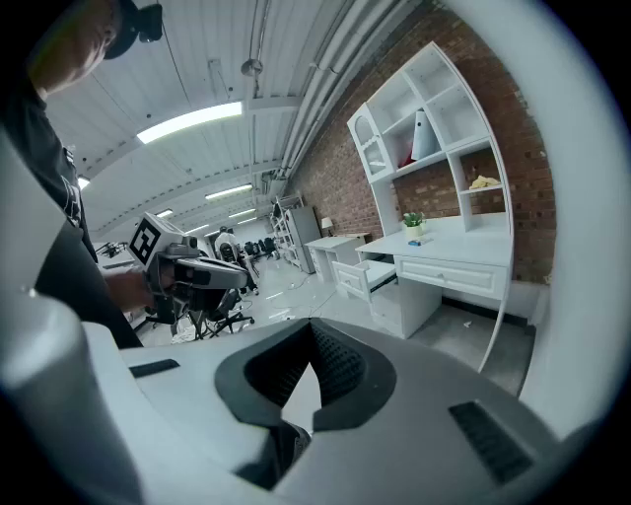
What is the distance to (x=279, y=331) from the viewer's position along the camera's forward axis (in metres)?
0.086

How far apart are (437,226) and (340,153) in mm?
1588

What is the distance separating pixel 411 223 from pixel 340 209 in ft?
4.922

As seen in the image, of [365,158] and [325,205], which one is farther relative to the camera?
[325,205]

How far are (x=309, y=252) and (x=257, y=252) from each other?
188.4cm

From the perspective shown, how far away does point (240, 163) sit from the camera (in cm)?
294.8

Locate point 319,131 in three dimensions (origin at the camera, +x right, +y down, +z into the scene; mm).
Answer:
(141, -1920, 2102)

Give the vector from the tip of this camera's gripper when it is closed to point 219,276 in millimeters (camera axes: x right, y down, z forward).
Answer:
(-122, -12, 81)

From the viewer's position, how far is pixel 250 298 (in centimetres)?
289.8

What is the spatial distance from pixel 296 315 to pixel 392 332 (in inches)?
48.89

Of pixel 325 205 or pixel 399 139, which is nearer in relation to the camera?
pixel 399 139

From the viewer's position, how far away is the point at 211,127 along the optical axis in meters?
1.586

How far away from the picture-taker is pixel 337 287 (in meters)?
2.193

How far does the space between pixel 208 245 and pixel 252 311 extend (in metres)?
3.378

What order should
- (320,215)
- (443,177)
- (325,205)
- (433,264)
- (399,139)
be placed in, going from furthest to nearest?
(320,215)
(325,205)
(399,139)
(443,177)
(433,264)

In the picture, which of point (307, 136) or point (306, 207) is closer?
point (307, 136)

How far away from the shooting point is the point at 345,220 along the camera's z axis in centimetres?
238.1

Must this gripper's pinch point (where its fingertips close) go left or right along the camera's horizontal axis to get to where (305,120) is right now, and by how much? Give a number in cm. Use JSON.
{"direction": "left", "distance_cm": 8.4}

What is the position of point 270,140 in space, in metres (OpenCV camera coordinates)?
(-0.805, -2.116, 2.522)

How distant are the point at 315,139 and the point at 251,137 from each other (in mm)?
1152

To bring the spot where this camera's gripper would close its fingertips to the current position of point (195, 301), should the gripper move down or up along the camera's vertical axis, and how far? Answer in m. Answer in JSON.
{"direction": "down", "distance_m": 0.040}

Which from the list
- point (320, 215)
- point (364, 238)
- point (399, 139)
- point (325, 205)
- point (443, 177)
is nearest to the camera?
point (443, 177)

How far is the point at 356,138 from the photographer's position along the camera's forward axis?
1.165 m

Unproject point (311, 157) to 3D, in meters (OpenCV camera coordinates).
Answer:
(-0.007, -1.769, 2.659)

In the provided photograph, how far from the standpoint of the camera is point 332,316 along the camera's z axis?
1668 millimetres

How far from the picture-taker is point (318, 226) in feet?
11.008

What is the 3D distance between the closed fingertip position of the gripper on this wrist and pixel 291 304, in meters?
2.323
